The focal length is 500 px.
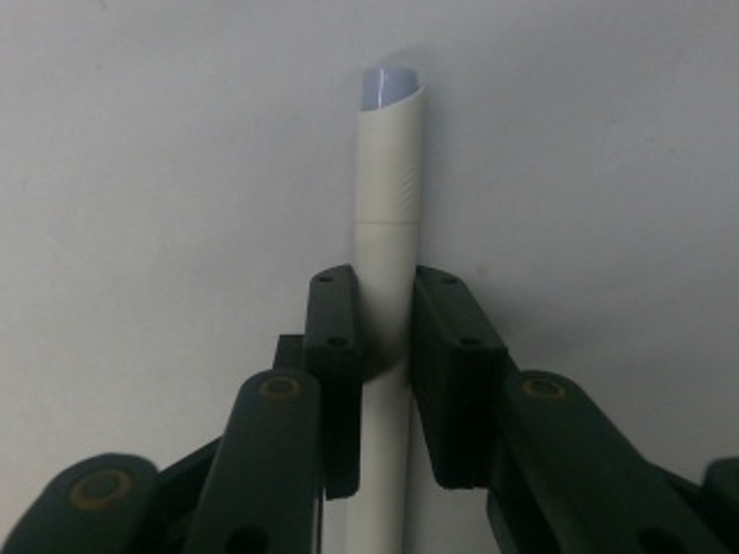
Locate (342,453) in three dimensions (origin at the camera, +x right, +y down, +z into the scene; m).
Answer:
(-0.004, 0.027, 0.076)

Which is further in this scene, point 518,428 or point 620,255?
point 620,255

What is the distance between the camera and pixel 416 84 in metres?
0.095

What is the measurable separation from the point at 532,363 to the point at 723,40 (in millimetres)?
68

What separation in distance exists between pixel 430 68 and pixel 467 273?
41mm

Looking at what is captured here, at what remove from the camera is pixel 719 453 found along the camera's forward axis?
10.8cm

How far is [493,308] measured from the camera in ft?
0.345

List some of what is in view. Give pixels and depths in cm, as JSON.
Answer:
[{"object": "white marker", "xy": [389, 174], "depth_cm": 8.3}]

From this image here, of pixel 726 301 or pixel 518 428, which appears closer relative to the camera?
pixel 518 428

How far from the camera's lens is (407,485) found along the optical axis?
0.323 feet

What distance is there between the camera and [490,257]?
103 mm

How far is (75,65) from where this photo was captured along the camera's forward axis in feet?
0.332

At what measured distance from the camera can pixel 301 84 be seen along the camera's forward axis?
0.326ft

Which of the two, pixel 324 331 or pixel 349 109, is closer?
pixel 324 331

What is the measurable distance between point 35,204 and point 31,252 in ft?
0.037

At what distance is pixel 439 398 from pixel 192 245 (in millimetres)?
63

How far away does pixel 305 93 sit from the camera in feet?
0.327

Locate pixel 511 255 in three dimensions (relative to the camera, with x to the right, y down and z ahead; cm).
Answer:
(2.8, -0.4, 10.3)
